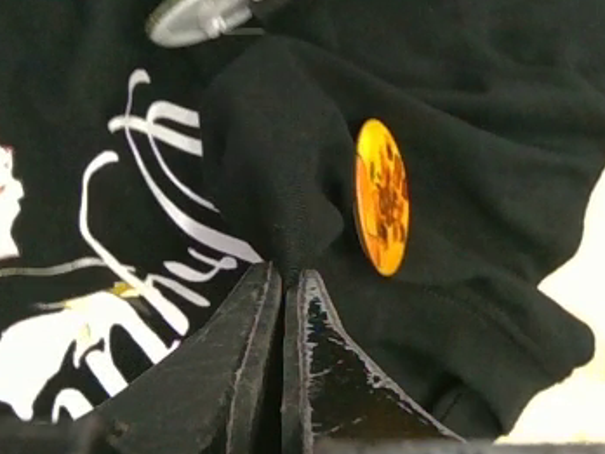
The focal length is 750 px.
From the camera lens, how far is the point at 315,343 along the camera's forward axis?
10.1 centimetres

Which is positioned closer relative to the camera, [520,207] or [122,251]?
[122,251]

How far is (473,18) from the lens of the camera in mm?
267

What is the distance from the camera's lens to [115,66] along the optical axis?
0.657 feet

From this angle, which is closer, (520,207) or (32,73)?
(32,73)

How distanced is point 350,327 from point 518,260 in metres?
0.077

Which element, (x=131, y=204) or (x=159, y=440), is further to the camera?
(x=131, y=204)

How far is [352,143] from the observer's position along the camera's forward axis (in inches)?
8.04

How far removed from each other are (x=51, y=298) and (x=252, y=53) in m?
0.082

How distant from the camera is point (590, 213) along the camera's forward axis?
0.307 m

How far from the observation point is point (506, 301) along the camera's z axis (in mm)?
253

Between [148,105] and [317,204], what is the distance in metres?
0.056

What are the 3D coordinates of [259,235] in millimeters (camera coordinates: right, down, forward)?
(-10, 2, 188)

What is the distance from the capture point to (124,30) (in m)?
0.200

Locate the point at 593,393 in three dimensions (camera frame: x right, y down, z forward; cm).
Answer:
(11.7, 6.6, 30.2)

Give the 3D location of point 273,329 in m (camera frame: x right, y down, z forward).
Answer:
(-0.004, 0.014, 0.109)

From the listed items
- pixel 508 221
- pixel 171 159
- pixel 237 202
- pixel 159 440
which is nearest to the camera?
pixel 159 440

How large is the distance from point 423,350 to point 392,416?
16.9 centimetres

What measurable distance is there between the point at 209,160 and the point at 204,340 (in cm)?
9.6

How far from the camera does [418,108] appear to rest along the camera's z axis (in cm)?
23.0

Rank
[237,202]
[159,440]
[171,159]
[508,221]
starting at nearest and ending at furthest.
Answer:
[159,440] → [237,202] → [171,159] → [508,221]

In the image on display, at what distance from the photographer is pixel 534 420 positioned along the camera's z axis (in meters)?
0.284

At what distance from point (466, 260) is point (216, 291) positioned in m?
0.087
